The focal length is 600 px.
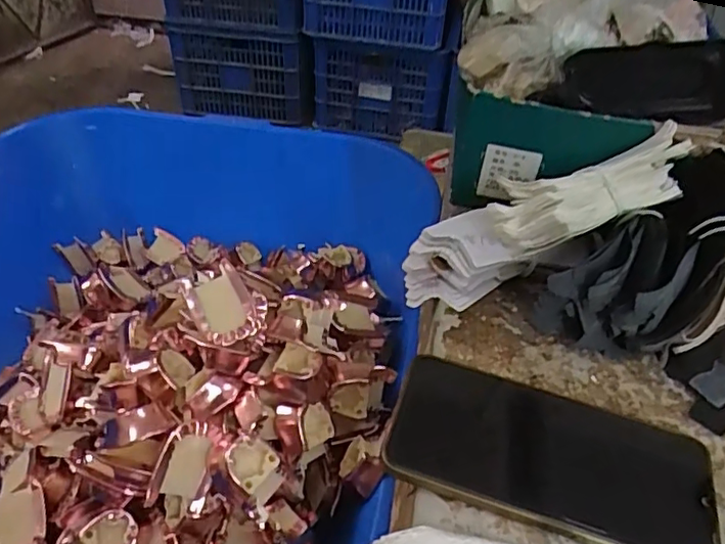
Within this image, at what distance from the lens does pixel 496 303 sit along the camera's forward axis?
15.89 inches

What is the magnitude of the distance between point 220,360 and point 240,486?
0.265ft

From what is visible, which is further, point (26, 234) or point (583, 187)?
point (26, 234)

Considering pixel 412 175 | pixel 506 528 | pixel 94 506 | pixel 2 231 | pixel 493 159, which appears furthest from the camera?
pixel 412 175

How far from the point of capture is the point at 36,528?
0.415 m

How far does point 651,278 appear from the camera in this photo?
1.115ft

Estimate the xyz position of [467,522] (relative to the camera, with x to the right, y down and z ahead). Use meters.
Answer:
(0.051, 0.120, 0.287)

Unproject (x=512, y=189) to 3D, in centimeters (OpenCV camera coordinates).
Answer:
(10.0, -5.5, 39.7)

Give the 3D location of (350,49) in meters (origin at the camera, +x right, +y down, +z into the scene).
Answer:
(-0.042, -0.753, 2.016)

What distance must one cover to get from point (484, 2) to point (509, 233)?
1.217 feet

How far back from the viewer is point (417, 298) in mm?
413

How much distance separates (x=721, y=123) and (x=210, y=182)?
0.645 m

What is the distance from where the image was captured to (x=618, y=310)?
34.7 cm

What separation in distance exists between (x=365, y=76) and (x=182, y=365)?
184.8cm

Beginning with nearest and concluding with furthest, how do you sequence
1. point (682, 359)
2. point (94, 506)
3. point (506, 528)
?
point (506, 528) → point (682, 359) → point (94, 506)

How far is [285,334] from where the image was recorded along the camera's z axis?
390 mm

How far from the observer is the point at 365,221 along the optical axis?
0.898 metres

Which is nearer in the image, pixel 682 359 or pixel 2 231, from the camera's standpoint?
pixel 682 359

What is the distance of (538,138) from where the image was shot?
0.430 m

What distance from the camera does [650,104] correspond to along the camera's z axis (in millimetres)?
418

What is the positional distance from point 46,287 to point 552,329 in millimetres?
569

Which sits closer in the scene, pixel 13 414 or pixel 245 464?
pixel 245 464

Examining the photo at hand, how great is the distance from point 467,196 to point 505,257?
0.110 meters
